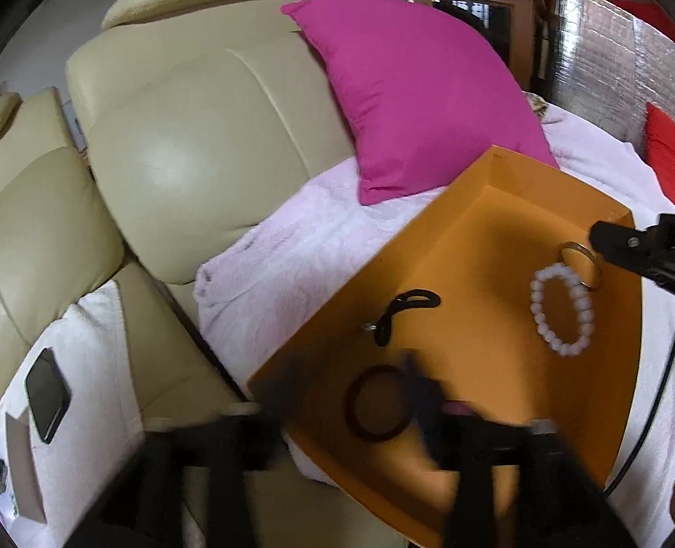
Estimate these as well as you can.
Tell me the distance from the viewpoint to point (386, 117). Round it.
I'd say 28cm.
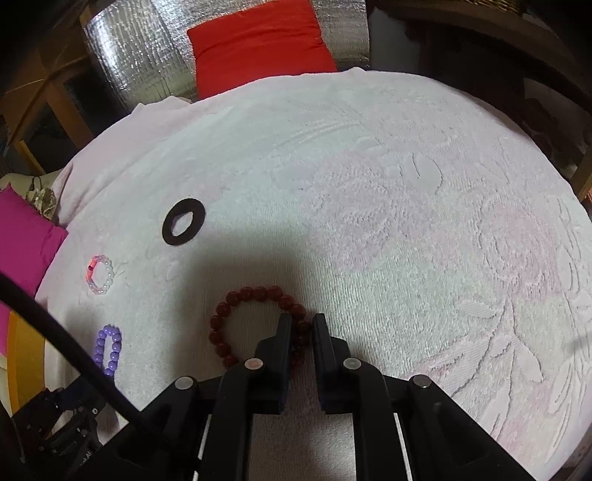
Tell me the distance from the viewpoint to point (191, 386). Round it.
I'd say 6cm.
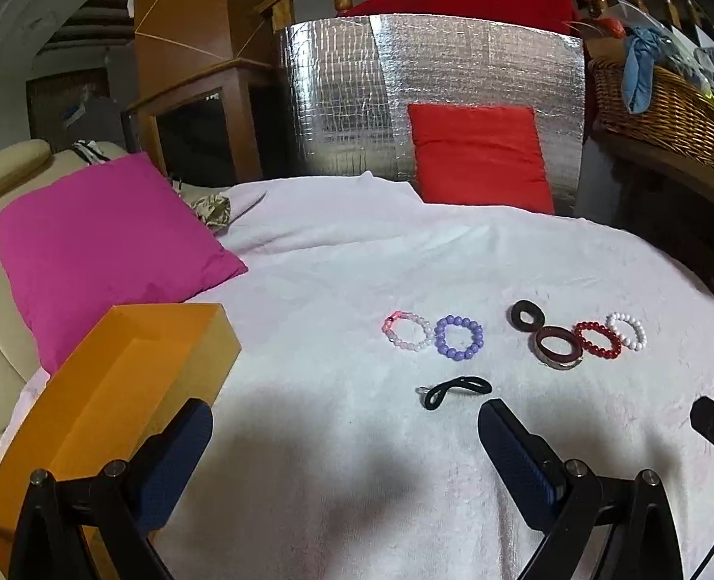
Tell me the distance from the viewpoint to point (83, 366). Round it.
I'd say 27cm.
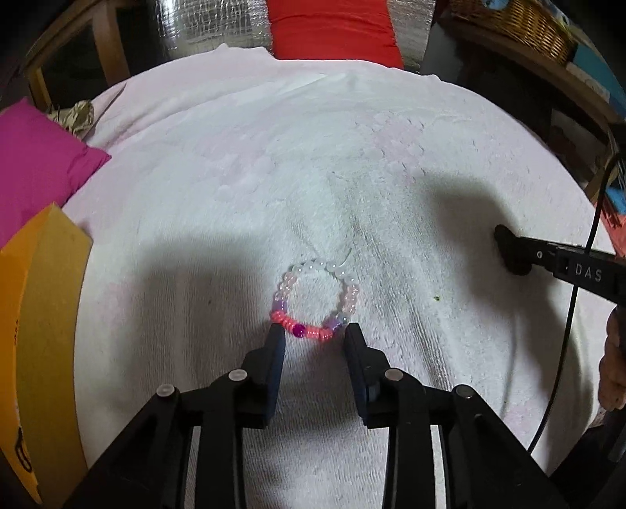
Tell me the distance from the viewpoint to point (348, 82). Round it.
I'd say 33cm.
